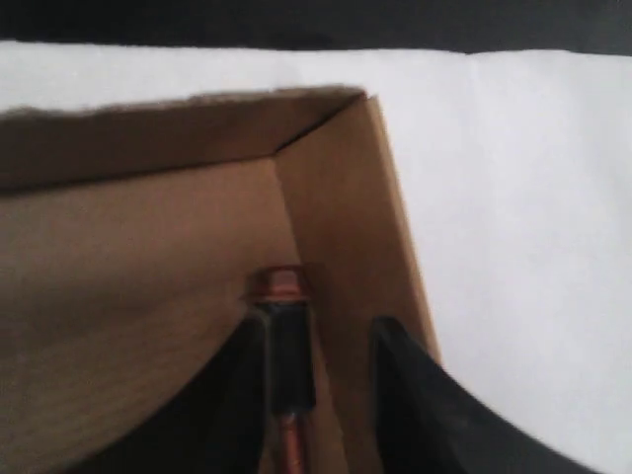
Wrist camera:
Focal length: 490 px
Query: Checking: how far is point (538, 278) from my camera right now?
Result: 24.4 cm
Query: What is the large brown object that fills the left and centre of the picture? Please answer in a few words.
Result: A cardboard box
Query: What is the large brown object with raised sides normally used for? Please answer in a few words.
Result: Holding or storing items
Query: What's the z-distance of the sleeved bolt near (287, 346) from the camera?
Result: 14.2 cm
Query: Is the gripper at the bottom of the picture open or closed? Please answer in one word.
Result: Open
